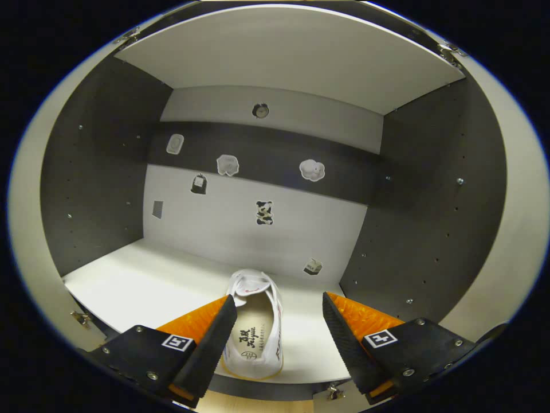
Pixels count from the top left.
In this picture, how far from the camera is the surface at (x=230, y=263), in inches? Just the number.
15
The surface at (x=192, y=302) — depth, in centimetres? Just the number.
23
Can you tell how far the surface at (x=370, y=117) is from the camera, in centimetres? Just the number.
31
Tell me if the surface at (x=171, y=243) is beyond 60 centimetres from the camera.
no
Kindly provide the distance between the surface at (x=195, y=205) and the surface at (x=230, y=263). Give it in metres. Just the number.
0.16
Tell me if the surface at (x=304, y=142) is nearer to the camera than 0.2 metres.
no
